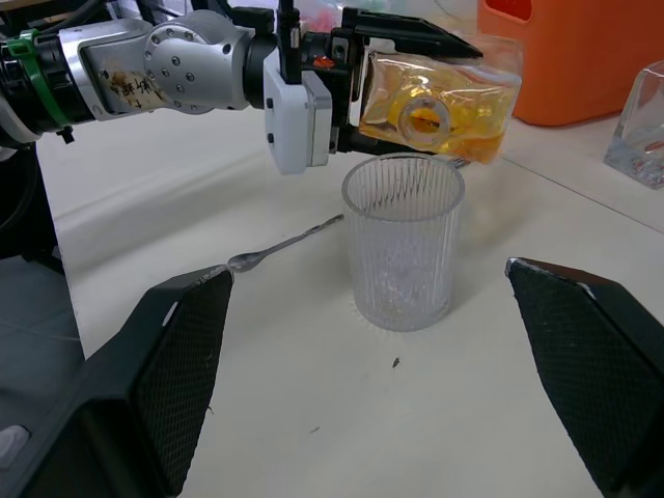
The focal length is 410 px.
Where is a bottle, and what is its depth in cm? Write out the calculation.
Pixel: (427, 104)
Opposite edges: (365, 90), (508, 118)
Apparent span = √((508 - 365)² + (118 - 90)²) = 146 px
Actual span ≈ 8.5 cm
Distance = focal length · actual span / apparent span = 410 · 8.5 / 146 = 23.9 cm
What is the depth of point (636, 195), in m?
0.338
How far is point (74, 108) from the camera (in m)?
0.268
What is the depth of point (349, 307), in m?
0.284
